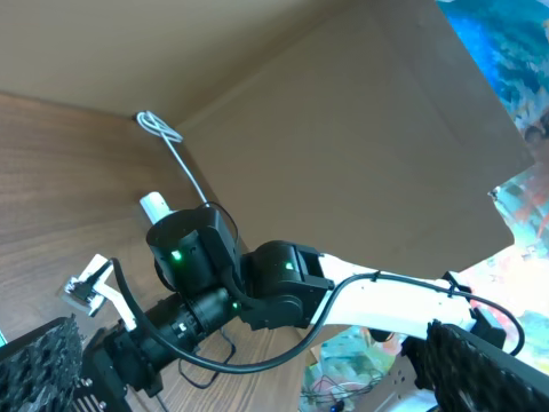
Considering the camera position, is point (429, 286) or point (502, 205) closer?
point (429, 286)

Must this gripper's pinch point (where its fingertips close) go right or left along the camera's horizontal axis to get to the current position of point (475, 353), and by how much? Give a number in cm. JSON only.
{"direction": "right", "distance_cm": 4.7}

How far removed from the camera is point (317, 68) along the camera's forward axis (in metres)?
1.017

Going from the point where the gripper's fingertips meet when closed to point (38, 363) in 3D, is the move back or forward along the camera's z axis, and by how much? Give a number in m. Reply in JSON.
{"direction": "back", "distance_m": 0.020}

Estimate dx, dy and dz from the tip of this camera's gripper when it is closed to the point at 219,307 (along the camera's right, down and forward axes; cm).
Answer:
(-4.9, 6.4, 26.1)

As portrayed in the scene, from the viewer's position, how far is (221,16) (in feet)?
2.318

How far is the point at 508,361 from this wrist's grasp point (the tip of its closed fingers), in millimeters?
55

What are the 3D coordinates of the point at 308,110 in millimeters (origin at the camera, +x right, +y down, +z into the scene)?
(93, -265, 1034)

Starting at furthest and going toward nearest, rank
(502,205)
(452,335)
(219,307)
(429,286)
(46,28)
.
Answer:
1. (502,205)
2. (46,28)
3. (429,286)
4. (219,307)
5. (452,335)

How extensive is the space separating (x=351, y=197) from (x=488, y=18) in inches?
81.87

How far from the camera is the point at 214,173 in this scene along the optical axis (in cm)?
110.2

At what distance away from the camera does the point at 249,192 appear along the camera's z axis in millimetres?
1090

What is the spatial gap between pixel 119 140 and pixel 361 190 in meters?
0.637

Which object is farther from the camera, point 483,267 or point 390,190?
point 483,267

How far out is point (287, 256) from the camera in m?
0.368

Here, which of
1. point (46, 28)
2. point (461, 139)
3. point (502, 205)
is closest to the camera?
point (46, 28)

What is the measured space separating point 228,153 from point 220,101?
0.500 feet

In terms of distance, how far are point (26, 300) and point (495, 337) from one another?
503mm

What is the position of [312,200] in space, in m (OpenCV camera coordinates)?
(0.108, -0.014, 1.063)

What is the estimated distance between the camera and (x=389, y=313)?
388 mm

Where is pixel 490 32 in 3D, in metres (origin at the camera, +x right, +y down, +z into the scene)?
(1.359, -1.094, 2.372)

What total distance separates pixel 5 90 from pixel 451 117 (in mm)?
979

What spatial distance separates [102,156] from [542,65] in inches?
107.00

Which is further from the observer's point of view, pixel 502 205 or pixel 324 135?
pixel 502 205

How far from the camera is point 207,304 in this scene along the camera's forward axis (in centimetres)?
35.2

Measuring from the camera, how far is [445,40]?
964 mm

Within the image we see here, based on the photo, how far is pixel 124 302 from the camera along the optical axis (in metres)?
0.354
